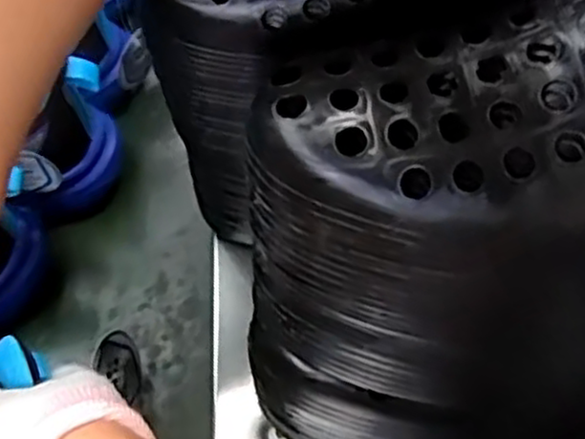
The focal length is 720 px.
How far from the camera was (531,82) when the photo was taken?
0.754ft

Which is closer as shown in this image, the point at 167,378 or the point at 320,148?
the point at 320,148

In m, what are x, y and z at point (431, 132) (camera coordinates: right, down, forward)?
(0.044, -0.028, 0.231)

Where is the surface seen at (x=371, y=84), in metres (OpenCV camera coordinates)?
(0.026, -0.045, 0.238)

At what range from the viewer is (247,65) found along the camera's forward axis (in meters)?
0.28

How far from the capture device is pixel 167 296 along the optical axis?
0.45 metres

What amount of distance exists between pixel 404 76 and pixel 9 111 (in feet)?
0.44

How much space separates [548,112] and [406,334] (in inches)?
3.87

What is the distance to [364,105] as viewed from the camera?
0.765 feet

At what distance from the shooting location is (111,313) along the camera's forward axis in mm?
440

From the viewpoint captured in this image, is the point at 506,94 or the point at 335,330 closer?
the point at 506,94

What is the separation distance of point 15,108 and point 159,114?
29.1cm

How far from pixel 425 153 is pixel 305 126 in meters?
0.04

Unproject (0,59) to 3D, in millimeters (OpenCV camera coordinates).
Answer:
(-96, -53, 228)

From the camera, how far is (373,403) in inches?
12.31

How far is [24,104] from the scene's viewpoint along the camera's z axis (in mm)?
240

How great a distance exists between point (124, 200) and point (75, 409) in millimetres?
238

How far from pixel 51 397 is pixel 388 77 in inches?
6.75

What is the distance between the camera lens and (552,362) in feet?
1.01

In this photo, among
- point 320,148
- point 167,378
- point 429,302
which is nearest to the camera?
point 320,148

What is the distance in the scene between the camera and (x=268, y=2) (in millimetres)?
256

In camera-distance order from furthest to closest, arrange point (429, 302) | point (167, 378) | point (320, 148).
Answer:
point (167, 378)
point (429, 302)
point (320, 148)
